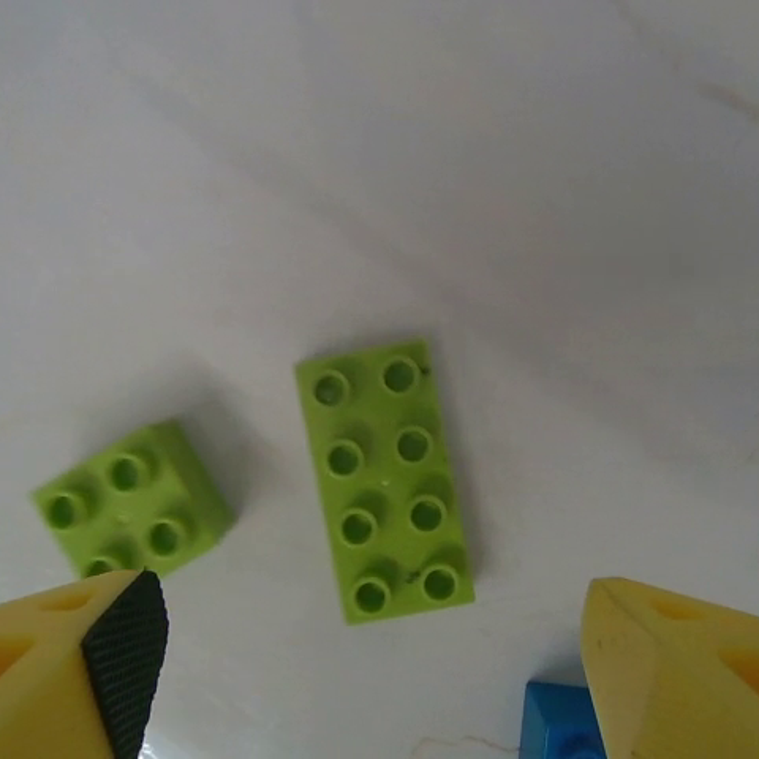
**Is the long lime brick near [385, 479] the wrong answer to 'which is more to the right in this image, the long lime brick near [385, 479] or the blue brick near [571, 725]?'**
yes

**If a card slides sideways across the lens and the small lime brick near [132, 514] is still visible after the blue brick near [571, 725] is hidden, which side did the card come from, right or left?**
right

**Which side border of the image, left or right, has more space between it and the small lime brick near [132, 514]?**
right

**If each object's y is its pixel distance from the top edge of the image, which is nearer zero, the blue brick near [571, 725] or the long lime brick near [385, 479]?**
the long lime brick

